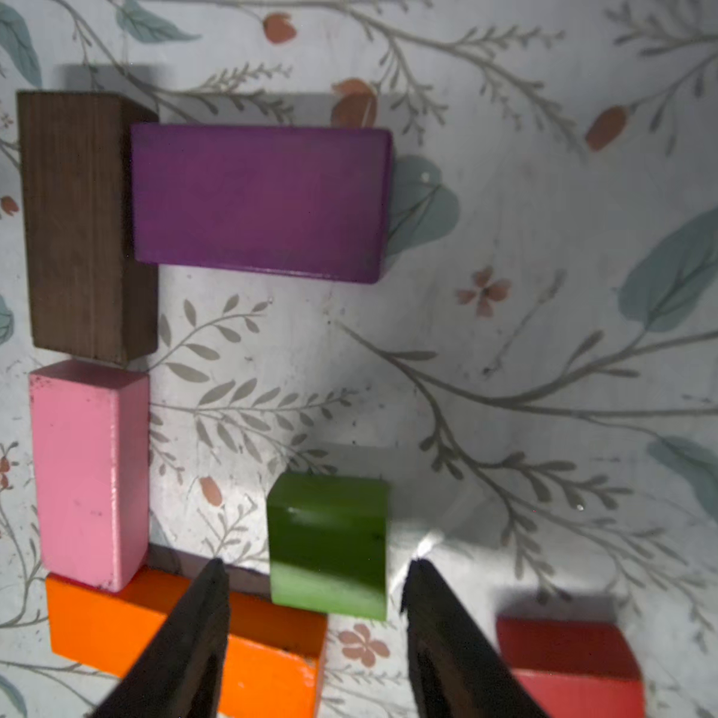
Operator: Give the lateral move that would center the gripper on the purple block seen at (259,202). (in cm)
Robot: 1.4 cm to the left.
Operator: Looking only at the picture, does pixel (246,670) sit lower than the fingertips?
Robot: Yes.
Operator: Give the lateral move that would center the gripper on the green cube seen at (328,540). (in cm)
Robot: 0.1 cm to the right.
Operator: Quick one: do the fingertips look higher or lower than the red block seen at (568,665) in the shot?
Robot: Higher.
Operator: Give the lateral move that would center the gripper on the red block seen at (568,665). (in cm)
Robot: 5.7 cm to the right.
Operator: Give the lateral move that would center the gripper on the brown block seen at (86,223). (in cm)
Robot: 5.8 cm to the left.
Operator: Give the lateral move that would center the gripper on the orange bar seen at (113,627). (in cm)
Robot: 6.5 cm to the left.
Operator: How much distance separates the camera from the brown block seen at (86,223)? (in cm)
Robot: 9.8 cm.
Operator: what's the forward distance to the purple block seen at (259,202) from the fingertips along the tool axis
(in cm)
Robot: 2.9 cm.
